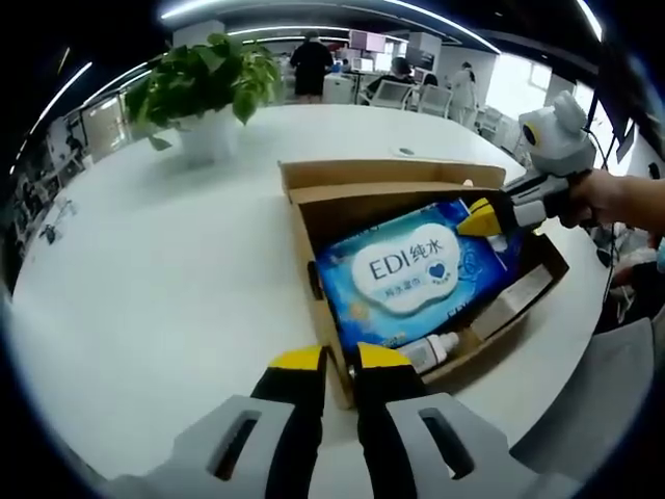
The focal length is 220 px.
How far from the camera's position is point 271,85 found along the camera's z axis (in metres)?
0.38

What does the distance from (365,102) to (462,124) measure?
1.94 m

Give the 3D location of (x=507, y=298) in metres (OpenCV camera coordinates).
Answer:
(0.154, 0.047, 0.156)

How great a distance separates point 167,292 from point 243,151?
37.9 centimetres

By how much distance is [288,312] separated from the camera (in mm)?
207

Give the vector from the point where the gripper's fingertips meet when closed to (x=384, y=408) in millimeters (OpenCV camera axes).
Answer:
(16, -1, -70)

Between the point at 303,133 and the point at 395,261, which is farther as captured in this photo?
the point at 303,133

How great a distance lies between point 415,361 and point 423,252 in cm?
9.9

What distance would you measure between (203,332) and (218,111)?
39.4cm

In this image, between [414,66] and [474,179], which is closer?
[474,179]

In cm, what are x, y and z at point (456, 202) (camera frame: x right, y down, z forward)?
(13.0, -5.2, 22.0)

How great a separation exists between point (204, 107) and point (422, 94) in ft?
10.40

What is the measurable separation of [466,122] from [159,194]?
4.19 metres

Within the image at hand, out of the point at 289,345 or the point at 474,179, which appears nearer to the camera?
the point at 289,345

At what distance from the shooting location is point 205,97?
0.878ft

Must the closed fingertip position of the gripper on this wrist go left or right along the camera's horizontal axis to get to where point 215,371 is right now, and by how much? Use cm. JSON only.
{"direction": "left", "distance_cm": 11.3}

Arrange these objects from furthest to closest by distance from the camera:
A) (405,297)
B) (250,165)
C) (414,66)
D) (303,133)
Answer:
(414,66)
(303,133)
(250,165)
(405,297)

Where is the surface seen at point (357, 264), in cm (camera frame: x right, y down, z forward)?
(1.5, 1.5, 19.6)

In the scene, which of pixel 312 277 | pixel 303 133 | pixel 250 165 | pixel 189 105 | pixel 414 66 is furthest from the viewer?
pixel 414 66

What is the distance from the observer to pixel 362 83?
266.3 cm

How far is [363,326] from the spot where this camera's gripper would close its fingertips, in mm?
53

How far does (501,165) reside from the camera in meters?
0.61

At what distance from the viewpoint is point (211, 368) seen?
0.16 metres

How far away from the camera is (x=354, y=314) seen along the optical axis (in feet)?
0.58

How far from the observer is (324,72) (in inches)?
80.43

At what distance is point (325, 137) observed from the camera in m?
0.53

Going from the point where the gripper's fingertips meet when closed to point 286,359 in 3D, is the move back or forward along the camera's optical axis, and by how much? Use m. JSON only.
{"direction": "back", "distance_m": 0.038}
